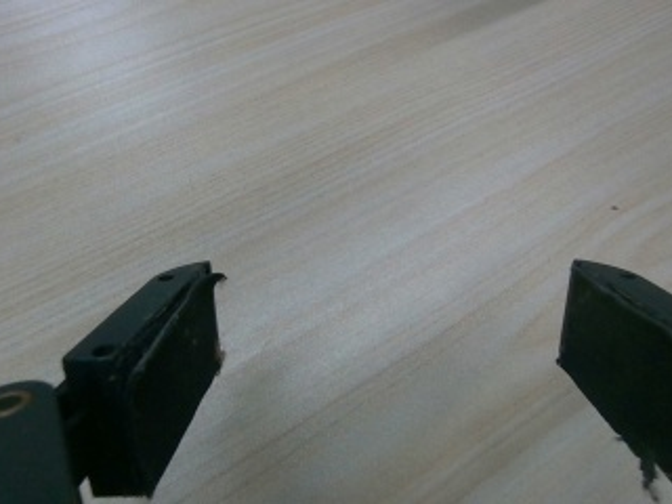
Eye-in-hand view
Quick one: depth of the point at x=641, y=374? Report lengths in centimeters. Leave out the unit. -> 7.2
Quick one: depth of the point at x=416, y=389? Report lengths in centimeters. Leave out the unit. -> 12.5
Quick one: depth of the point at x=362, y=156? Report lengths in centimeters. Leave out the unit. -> 15.8
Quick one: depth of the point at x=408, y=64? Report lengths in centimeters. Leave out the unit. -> 17.8
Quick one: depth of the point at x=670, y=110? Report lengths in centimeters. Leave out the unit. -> 17.2
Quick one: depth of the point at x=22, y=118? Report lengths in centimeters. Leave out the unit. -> 16.1
